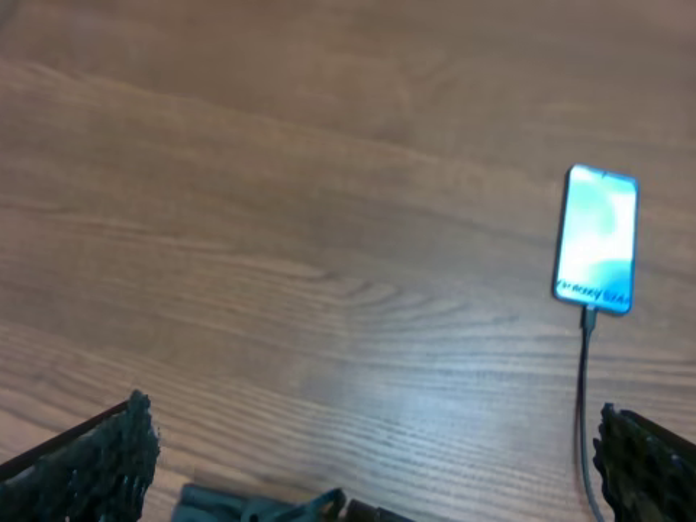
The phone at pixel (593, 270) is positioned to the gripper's right.
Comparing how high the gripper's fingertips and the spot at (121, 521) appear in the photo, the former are higher.
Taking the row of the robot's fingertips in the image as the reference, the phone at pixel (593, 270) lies above it.
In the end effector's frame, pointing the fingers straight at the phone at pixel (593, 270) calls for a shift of 21.1 centimetres right and 14.0 centimetres down.
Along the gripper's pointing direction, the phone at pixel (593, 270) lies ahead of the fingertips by 34.5 centimetres.
